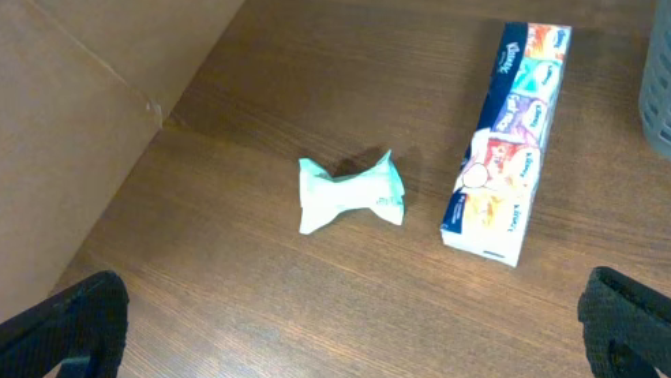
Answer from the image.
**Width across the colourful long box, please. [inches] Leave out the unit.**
2.6

